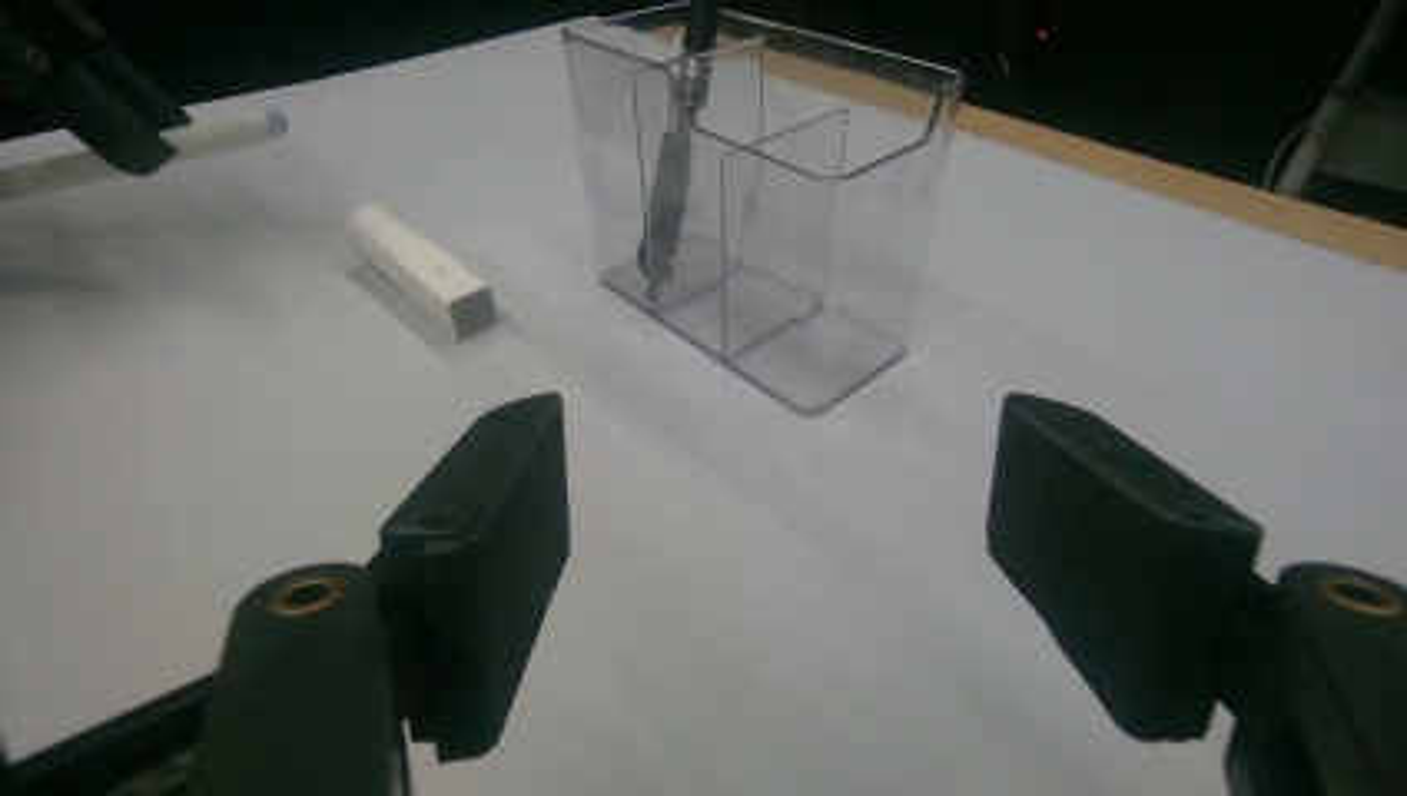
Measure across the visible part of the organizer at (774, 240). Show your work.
True span ≈ 12.9 cm
Edges: (587, 170), (929, 252)
Span in the image = √((929 − 587)² + (252 − 170)²) = 352 px
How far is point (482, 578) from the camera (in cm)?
6.7
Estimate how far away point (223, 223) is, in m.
0.361
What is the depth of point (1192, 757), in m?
0.159
